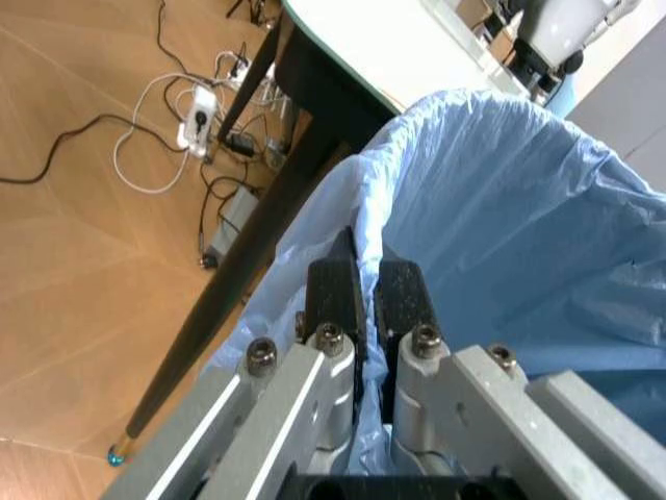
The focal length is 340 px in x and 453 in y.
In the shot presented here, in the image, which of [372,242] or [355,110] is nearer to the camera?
[372,242]

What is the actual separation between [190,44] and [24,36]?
56.5 cm

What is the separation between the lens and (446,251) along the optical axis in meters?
0.223

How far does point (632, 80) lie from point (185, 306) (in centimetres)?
226.7

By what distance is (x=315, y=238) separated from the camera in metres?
0.147

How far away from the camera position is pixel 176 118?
1.192 metres

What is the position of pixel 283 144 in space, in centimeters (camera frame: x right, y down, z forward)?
(-18.3, -31.4, 134.6)

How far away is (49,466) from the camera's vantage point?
62.9cm

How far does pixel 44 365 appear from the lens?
0.688m

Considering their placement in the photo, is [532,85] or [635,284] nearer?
[635,284]

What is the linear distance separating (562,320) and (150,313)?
2.914ft

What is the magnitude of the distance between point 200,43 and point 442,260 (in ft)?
5.079

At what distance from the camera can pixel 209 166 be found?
3.894 ft

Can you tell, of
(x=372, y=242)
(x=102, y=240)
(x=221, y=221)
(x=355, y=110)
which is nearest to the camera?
(x=372, y=242)

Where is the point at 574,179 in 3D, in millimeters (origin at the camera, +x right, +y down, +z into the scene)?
(144, -30, 195)

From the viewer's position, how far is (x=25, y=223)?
0.777 m

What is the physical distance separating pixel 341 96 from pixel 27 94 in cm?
107.7

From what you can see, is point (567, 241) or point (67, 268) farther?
point (67, 268)

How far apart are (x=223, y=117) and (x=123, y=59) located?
354mm

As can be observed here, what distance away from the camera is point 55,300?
29.43 inches

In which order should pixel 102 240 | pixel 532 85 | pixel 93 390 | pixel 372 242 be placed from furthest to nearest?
pixel 532 85 → pixel 102 240 → pixel 93 390 → pixel 372 242

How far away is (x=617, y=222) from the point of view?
0.637 ft

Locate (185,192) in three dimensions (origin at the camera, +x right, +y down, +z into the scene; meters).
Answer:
(-0.462, -0.137, 1.081)
